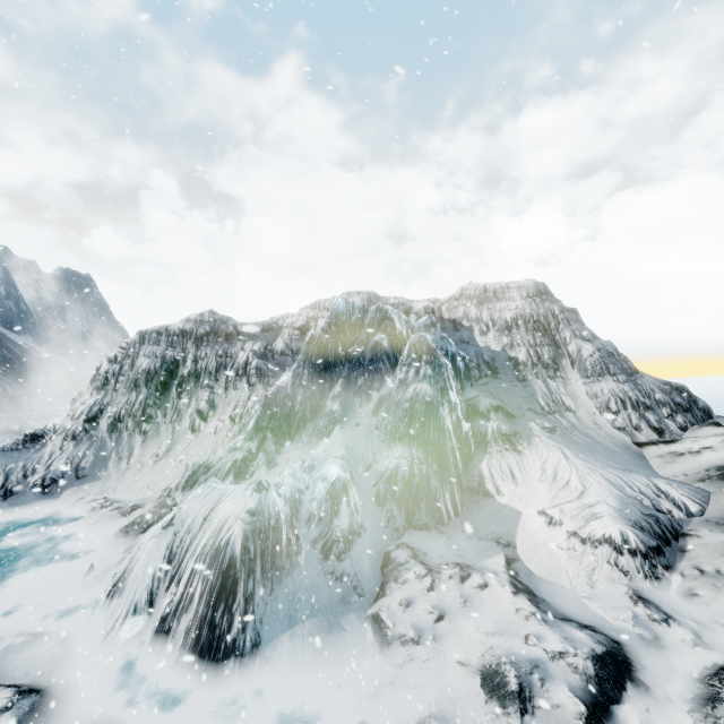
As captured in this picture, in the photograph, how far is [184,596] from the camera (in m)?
4.88

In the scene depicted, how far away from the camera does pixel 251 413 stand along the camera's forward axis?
10664 mm

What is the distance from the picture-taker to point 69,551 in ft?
23.6

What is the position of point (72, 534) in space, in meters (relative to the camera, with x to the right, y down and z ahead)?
(-6.19, 3.69, 7.75)

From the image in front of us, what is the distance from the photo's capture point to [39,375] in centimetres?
2919

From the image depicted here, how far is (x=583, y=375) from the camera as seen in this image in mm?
10641

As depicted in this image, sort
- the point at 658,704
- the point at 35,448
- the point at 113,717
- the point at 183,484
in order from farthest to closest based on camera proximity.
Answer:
the point at 35,448 > the point at 183,484 > the point at 113,717 > the point at 658,704

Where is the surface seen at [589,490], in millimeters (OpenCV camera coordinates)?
(4322, 2434, 6863)

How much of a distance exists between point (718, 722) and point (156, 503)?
944 centimetres

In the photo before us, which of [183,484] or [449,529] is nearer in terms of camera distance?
[449,529]

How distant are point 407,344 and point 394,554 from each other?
6171mm

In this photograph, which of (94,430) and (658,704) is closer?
(658,704)

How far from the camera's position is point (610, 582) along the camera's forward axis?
5.29 meters

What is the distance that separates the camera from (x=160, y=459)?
10.8m

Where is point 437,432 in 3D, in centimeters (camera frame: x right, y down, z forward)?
(173, 163, 834)

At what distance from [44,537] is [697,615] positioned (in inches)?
458

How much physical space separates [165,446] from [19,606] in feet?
18.8

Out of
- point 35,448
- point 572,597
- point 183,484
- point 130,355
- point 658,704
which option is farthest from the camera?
point 130,355

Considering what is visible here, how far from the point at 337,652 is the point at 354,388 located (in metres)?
6.41

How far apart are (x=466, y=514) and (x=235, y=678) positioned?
4.74 meters

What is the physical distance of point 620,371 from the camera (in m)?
10.6

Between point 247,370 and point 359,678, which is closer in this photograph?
point 359,678

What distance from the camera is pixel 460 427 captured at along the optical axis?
8953 millimetres
